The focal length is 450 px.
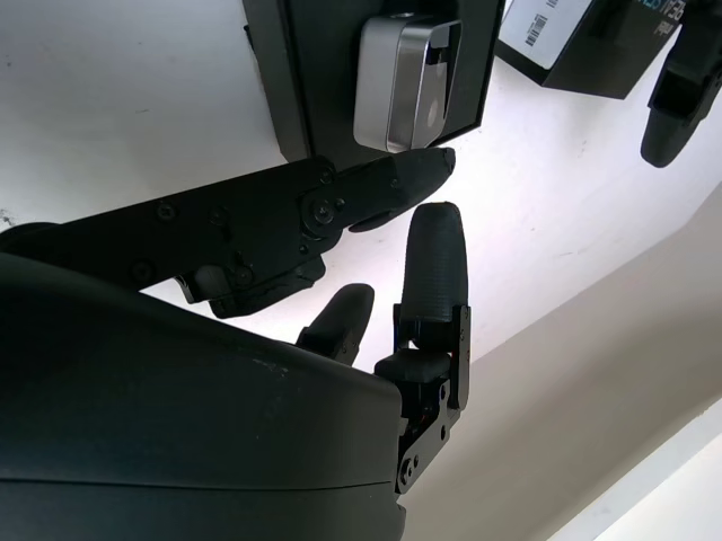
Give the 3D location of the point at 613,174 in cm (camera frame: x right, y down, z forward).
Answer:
(25.5, -10.3, 46.4)

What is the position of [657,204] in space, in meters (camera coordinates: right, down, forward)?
(0.426, -0.100, 0.654)

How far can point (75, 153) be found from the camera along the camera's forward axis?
15.6 cm

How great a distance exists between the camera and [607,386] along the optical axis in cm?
106.0

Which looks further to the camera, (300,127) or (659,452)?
(659,452)

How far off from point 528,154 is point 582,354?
2.971ft

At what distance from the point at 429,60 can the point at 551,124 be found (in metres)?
0.21

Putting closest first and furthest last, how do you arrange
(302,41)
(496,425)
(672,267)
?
(302,41) → (496,425) → (672,267)

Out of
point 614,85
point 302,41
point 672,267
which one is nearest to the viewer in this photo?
point 302,41

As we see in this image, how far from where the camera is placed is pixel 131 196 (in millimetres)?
181

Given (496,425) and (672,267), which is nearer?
(496,425)

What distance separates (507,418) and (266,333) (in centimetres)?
86.2

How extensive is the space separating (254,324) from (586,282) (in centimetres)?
66.1

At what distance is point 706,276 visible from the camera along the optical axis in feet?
3.80

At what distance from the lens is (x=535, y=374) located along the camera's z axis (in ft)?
3.47

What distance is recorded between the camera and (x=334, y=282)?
0.32 meters

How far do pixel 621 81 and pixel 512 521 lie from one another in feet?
3.14

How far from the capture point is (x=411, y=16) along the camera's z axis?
140 mm

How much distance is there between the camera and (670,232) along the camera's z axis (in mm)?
872

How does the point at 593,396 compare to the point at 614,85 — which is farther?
the point at 593,396

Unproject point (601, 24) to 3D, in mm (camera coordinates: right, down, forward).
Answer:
(106, -114, 202)

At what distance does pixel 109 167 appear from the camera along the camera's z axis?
167 millimetres

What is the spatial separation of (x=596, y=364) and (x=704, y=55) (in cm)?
102.7
